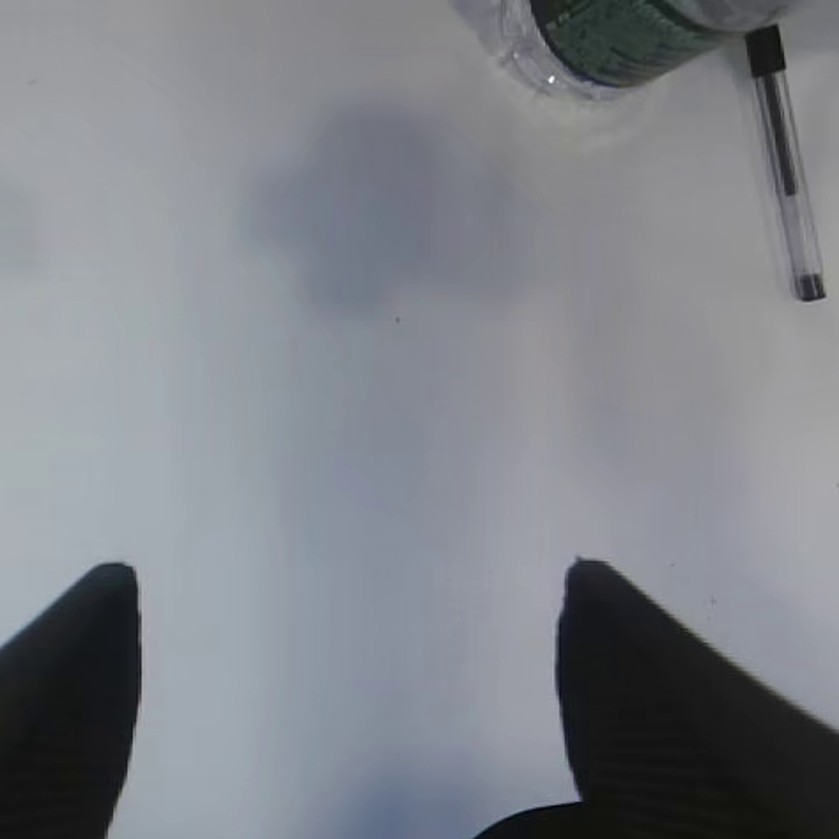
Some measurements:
Horizontally, the pen at (786,160) is offset from the gripper to the right.
The approach-axis offset between the TCP and the pen at (786,160) is 241 mm.
